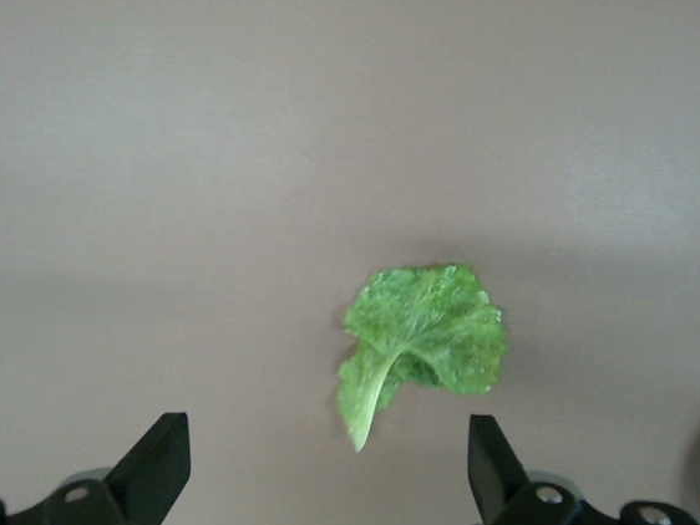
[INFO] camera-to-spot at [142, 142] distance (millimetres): 387
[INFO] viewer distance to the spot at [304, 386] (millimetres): 420
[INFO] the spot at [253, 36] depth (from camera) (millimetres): 376
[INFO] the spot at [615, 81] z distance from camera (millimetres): 383
